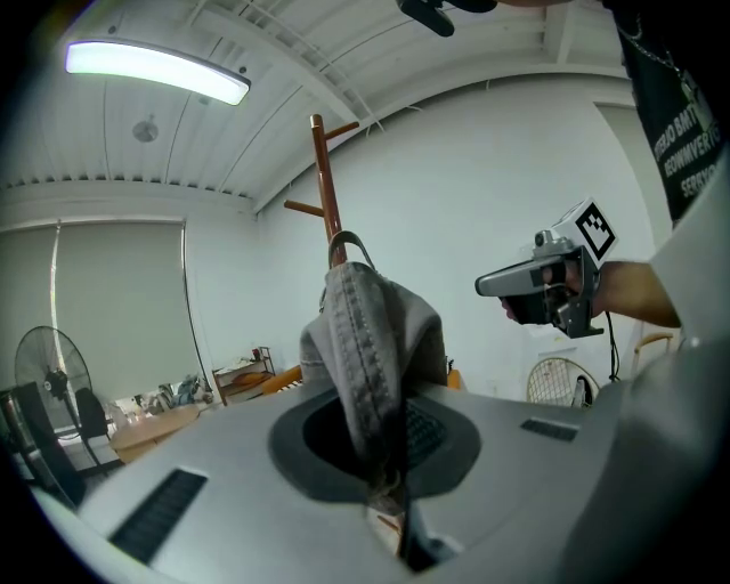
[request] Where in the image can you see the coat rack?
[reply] (327, 181)
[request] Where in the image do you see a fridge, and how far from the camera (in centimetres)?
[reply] No fridge in this image.
